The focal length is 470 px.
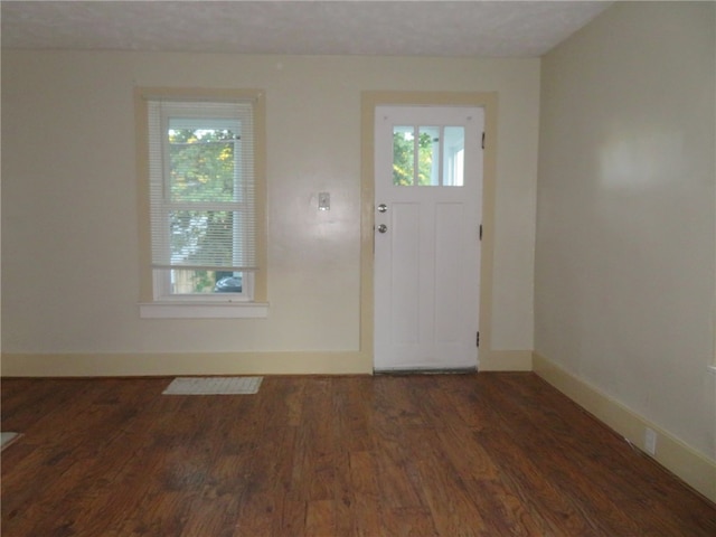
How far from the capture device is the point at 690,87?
2.05 meters

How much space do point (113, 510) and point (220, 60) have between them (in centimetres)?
288

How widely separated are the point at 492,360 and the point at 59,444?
285 centimetres

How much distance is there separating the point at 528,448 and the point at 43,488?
2.25m

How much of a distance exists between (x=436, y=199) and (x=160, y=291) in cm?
218

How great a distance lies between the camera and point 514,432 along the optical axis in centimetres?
260

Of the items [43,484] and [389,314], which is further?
[389,314]

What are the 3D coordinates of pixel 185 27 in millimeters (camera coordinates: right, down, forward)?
(-1062, -1481, 2914)

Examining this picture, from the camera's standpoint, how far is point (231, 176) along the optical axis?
3.46 meters

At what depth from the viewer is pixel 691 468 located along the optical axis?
6.71 ft

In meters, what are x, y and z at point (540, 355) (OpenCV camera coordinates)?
(1.36, 0.64, 3.52)

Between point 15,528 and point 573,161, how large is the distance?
3.40 m

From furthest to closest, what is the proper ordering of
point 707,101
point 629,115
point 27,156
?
point 27,156
point 629,115
point 707,101

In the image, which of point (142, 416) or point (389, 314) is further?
point (389, 314)

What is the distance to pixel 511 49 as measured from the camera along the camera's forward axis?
130 inches

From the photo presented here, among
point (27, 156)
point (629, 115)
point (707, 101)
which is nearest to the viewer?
point (707, 101)

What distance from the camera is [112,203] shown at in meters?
3.43

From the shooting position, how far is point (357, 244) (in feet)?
11.6

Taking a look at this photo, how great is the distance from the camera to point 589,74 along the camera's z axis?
113 inches

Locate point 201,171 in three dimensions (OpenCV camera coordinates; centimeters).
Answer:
(-114, -71, 346)

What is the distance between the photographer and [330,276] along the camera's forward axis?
3557 mm

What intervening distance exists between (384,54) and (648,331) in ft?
8.05

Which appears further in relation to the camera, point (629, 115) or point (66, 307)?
point (66, 307)
